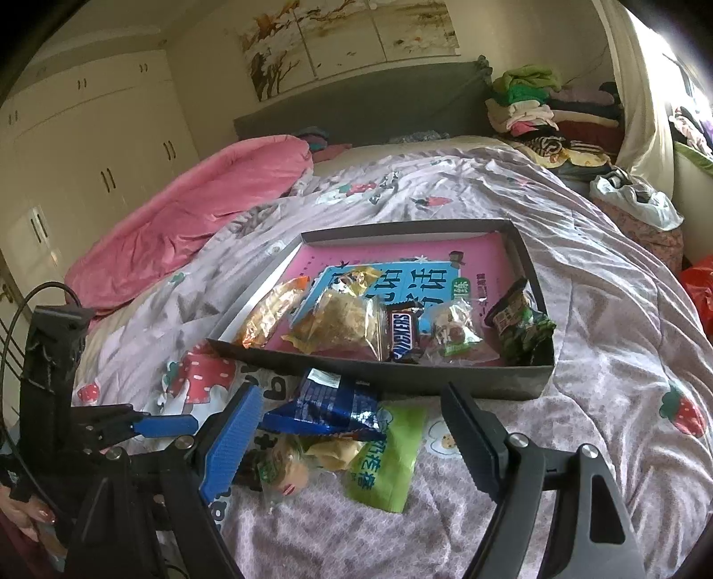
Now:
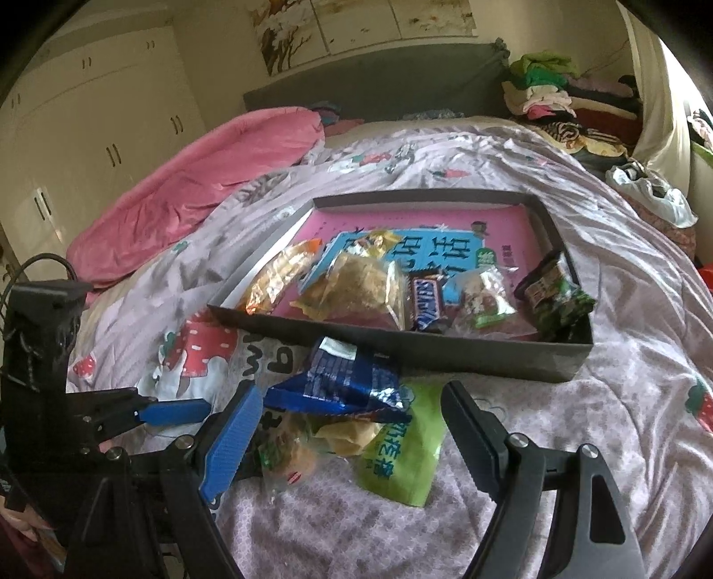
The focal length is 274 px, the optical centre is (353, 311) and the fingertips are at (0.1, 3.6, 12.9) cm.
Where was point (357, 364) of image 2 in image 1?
[340, 391]
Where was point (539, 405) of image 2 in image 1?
[506, 422]
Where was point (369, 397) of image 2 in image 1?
[349, 419]
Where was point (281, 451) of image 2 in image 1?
[277, 467]
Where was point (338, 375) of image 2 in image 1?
[323, 401]
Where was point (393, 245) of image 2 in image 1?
[374, 279]
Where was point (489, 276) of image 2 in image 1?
[457, 308]
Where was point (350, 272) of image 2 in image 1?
[333, 310]
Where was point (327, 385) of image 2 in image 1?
[314, 410]
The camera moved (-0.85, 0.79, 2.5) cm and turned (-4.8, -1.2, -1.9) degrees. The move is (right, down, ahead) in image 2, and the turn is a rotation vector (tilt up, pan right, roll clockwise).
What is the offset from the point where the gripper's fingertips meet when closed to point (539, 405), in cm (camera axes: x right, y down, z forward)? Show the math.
In image 1: (506, 422)
Lens distortion: too large to triangulate
Depth by eye ≈ 13.0 cm
Right of the camera ≈ 11.2 cm
Down from the camera ≈ 5.7 cm
From the fingertips = (right, down, depth) − fingertips = (11.2, 5.7, 13.0) − (0.1, 3.6, 12.9) = (11.1, 2.1, 0.1) cm
Between the fingers? no
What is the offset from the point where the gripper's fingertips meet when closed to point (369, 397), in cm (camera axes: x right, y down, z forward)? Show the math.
In image 1: (349, 419)
Lens distortion: small
With the camera's turn undone = (349, 419) rotated by (4.8, 1.2, 1.9) degrees = (352, 393)
Shift in x = 352 − 369 = -17 px
Pixels from centre = 352 − 353 = -1 px
Depth = (focal length × move right − pixels from centre × move ahead) / shift = (274 × (-0.85) − (-1) × 2.5) / (-17) = (-232.9 − (-2.5)) / (-17) = -230.4 / (-17) = 13.6 cm
Right of the camera ≈ 0.8 cm
Down from the camera ≈ 4.4 cm
From the fingertips = (right, down, depth) − fingertips = (0.8, 4.4, 13.6) − (0.1, 3.6, 12.9) = (0.7, 0.8, 0.7) cm
Between the fingers? yes
